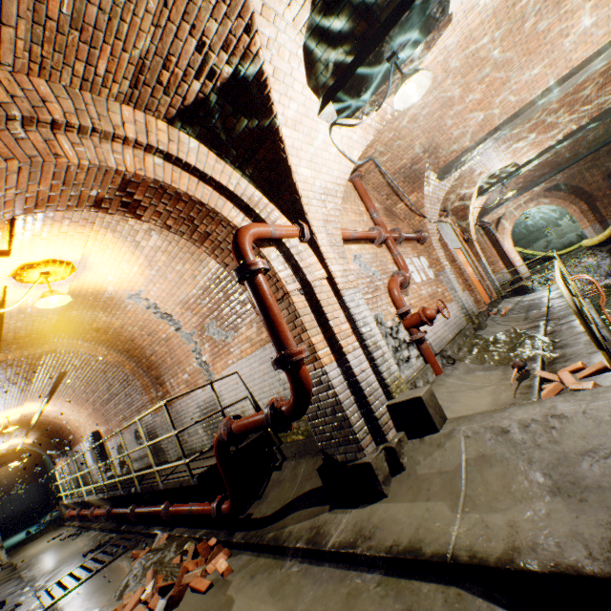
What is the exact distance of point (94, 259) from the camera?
5.02 meters

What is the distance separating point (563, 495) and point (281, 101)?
434cm

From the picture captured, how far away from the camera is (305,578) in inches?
115

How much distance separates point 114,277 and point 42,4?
4.04 meters

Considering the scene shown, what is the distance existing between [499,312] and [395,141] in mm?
6370

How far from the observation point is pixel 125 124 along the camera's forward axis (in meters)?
2.95

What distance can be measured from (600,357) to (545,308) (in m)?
4.95

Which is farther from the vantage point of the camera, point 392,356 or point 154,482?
point 154,482

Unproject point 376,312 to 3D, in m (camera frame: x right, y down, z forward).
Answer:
(1.14, 0.12, 4.92)

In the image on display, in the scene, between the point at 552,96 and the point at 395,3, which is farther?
the point at 552,96

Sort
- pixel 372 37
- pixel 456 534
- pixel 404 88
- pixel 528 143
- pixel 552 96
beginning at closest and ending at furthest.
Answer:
1. pixel 456 534
2. pixel 372 37
3. pixel 404 88
4. pixel 552 96
5. pixel 528 143

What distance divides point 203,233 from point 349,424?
2.89m

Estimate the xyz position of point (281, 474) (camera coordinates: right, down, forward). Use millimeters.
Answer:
(-393, 2734, 4930)

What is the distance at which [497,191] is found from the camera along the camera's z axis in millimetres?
13938

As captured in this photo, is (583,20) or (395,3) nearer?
(395,3)

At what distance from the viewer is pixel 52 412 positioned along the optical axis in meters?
13.0

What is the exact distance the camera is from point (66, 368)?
8.98m

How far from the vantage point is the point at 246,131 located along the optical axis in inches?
139

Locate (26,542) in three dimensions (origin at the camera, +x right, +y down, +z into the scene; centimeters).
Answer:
(-1168, 992, 1277)

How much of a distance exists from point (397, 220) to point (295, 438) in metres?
5.68

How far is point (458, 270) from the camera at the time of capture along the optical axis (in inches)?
368

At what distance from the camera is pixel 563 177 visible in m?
16.9

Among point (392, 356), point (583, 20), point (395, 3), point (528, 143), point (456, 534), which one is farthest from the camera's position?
point (528, 143)
